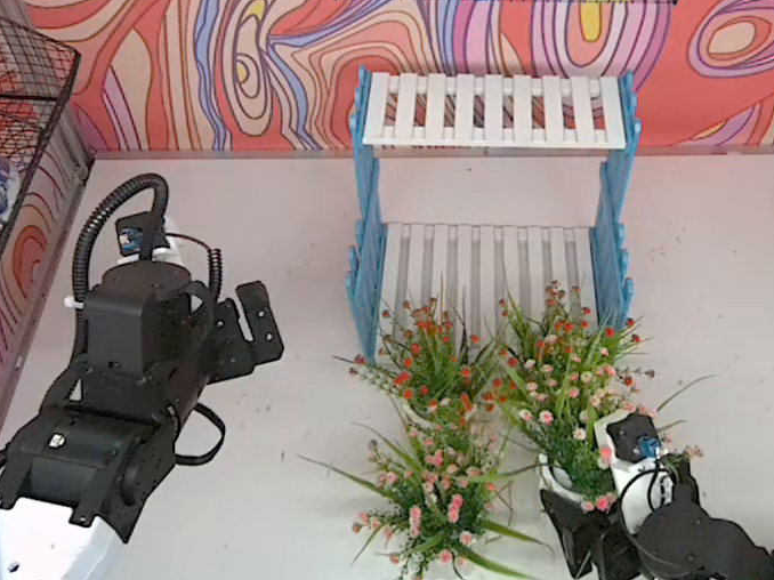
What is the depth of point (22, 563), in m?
0.455
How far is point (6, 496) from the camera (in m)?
0.479
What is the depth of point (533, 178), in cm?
119.4
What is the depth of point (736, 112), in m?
1.225
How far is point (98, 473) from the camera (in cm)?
48.8
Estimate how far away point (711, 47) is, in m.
1.146
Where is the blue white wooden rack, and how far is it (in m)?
(453, 211), 1.135 m
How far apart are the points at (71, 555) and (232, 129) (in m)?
0.846
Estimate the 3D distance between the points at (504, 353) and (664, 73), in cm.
52.1
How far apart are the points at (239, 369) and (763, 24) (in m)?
0.836
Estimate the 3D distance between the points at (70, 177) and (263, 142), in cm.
29.5
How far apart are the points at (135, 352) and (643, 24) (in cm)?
82.3
